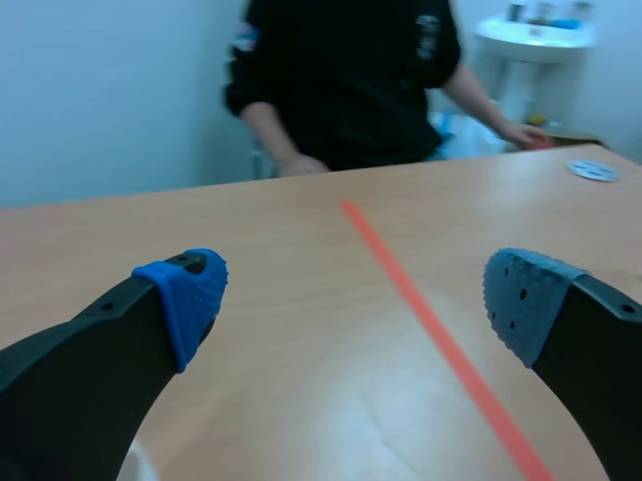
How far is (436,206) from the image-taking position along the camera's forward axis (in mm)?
578

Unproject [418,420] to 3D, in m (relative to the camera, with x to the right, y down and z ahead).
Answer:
(0.076, 0.138, 0.315)

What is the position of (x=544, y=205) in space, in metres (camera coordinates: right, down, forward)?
(0.336, -0.066, 0.600)

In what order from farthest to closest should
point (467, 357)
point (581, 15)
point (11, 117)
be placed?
point (581, 15), point (11, 117), point (467, 357)

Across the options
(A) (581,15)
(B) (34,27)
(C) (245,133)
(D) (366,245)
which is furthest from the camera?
(A) (581,15)

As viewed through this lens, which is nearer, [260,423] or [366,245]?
[260,423]

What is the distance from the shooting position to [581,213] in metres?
0.59

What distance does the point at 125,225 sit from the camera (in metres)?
0.50

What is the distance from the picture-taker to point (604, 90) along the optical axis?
1866mm

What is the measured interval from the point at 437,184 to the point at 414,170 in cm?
5.4

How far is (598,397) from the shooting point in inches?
3.22

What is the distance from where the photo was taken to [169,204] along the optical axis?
21.30 inches

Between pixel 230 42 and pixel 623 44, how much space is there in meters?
1.80

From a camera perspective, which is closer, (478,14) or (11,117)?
(11,117)

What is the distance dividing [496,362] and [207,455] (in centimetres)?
26.1

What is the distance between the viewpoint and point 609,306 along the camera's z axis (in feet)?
0.26

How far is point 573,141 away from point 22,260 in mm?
2204

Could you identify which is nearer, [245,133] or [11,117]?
[11,117]

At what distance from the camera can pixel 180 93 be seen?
90.4 cm

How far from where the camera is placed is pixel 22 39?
0.69 m

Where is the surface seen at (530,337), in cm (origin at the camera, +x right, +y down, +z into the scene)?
(5.2, 2.3, 10.0)

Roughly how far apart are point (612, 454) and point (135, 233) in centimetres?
50.5

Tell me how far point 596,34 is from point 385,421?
2.11 metres
